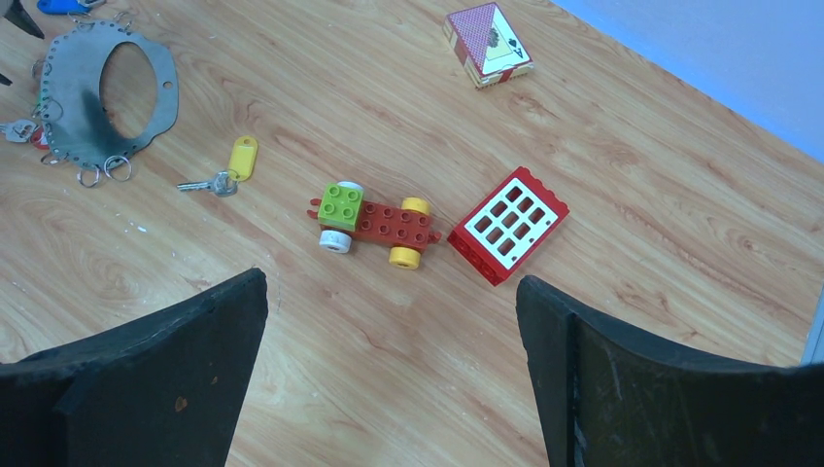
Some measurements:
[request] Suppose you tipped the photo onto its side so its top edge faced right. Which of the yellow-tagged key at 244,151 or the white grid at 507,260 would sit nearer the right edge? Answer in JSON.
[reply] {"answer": "the yellow-tagged key"}
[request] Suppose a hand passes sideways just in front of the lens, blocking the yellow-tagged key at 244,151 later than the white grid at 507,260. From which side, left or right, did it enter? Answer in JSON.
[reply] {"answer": "right"}
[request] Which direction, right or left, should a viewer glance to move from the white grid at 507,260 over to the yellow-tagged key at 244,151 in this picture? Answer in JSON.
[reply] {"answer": "left"}
